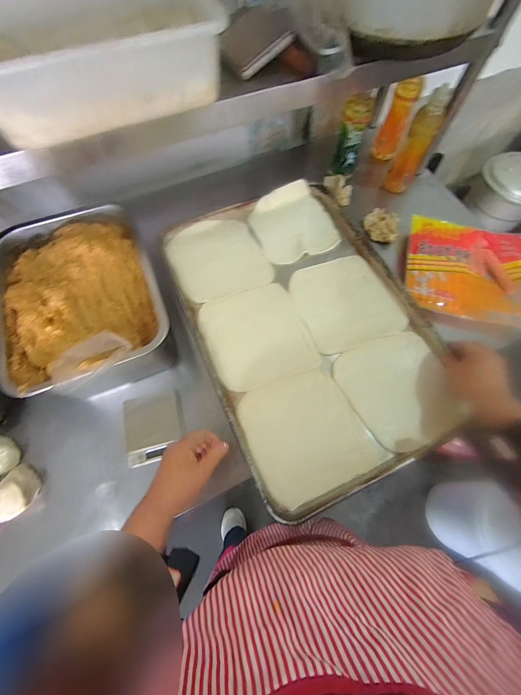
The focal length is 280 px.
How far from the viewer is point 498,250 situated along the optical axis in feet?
2.271

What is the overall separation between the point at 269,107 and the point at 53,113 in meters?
0.627

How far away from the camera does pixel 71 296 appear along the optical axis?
49.0 cm

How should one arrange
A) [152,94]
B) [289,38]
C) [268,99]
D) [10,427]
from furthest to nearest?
[268,99]
[10,427]
[289,38]
[152,94]

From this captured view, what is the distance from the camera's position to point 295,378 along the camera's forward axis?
0.501 m

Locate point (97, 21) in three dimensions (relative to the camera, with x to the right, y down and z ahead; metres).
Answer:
(-0.254, -0.507, 0.428)

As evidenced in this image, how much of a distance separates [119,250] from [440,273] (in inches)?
27.17

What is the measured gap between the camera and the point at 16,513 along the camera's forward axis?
44.8 centimetres

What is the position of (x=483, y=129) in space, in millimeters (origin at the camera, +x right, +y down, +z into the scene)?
(940, -921, 1161)

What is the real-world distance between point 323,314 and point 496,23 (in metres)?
0.650

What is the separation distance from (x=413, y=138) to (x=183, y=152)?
0.610 m

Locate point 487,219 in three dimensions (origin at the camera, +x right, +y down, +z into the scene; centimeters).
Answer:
(104.8, -59.0, 127.1)

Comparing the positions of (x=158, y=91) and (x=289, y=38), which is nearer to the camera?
(x=158, y=91)

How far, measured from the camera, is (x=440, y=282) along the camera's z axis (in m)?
0.631

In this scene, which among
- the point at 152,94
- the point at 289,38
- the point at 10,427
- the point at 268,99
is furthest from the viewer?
the point at 268,99

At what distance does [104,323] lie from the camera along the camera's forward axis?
0.525m

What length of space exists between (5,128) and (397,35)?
0.604 meters

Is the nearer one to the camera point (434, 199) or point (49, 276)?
point (49, 276)

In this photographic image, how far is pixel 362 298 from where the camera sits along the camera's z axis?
55.6 centimetres

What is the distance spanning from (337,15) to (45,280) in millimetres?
658

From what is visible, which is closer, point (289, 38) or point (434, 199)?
point (289, 38)

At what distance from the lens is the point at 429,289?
0.628 metres

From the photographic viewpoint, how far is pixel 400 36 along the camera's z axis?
0.449 m
